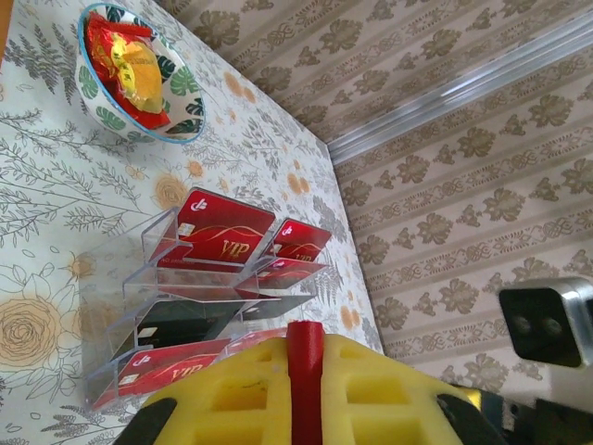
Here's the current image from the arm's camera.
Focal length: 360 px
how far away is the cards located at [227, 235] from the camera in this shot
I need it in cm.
around 24.9cm
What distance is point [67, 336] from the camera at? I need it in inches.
around 8.9in
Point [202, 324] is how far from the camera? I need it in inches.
around 10.3in
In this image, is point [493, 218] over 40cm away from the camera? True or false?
true
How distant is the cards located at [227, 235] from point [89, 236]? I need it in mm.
around 105mm
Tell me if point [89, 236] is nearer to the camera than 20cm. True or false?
false
